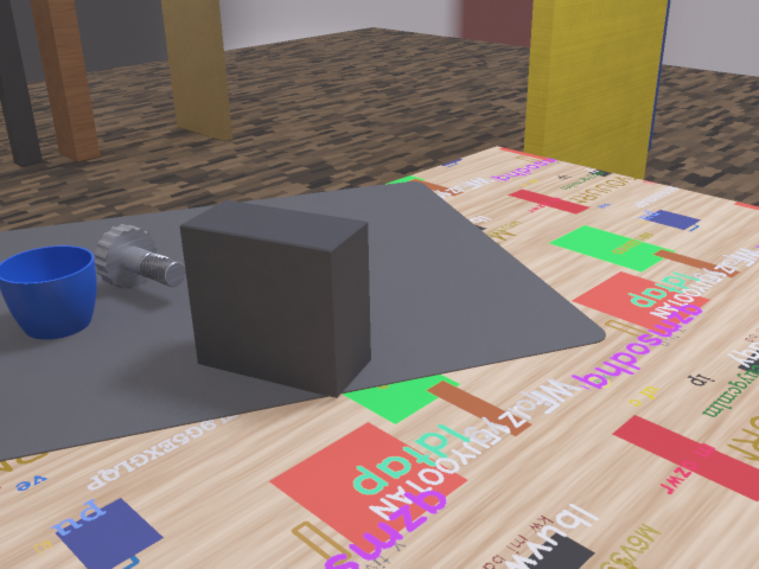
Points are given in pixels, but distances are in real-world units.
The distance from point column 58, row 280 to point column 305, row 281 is 147mm.
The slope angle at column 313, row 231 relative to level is 0°.
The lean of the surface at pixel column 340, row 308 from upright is 0°.
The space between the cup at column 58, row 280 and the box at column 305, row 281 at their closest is 75mm.
